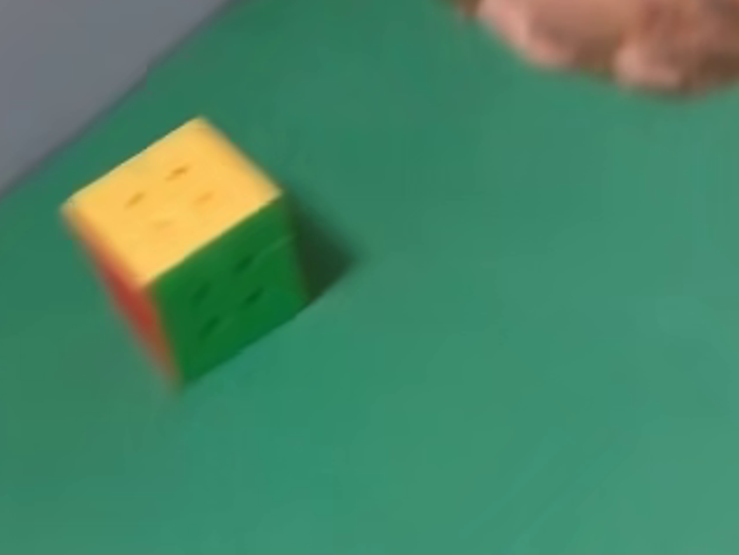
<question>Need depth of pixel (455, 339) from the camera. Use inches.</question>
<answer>17.8</answer>
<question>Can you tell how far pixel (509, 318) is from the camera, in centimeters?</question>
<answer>45.3</answer>
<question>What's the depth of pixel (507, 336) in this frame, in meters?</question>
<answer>0.447</answer>
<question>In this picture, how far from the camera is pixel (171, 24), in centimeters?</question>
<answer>69.1</answer>
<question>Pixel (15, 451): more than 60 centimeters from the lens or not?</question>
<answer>no</answer>
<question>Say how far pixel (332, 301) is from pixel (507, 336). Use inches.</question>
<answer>2.5</answer>
